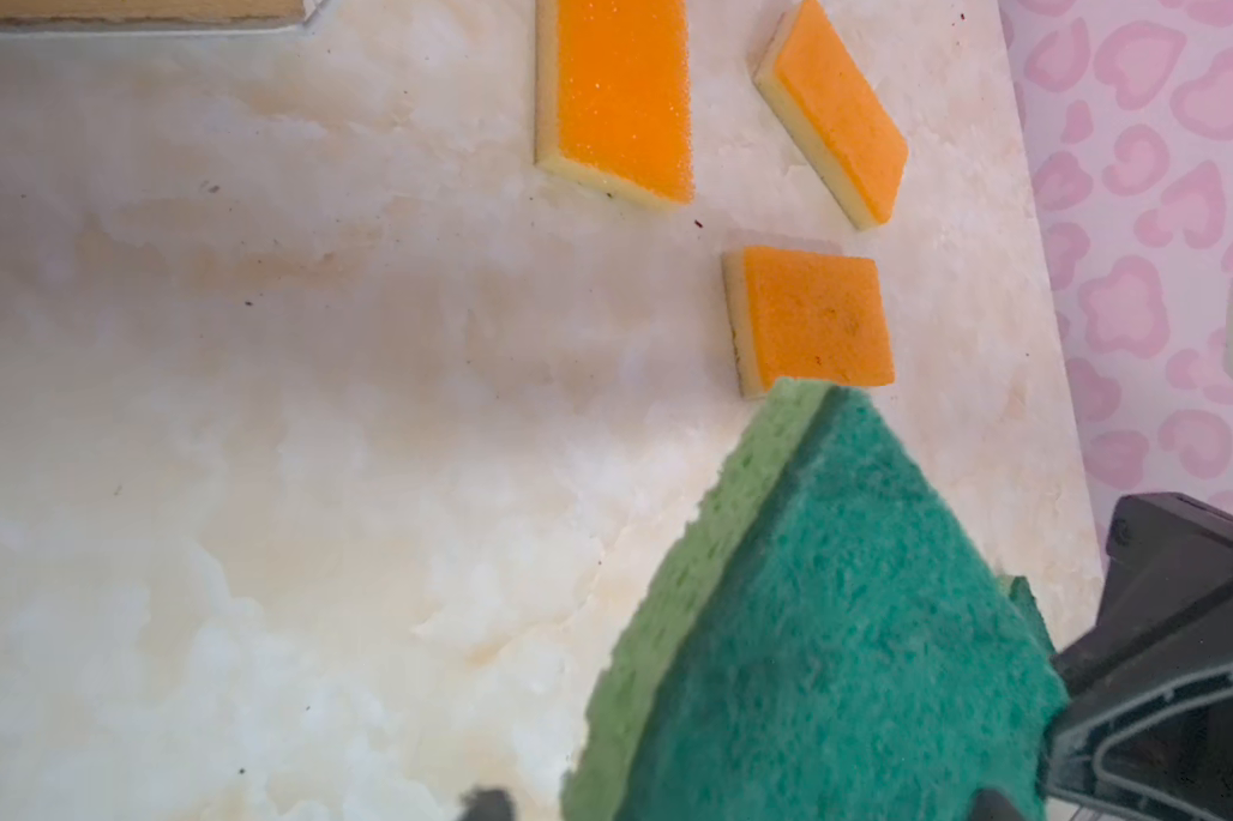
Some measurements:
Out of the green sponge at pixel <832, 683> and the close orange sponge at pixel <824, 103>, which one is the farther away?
The close orange sponge.
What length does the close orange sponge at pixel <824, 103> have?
~12.0cm.
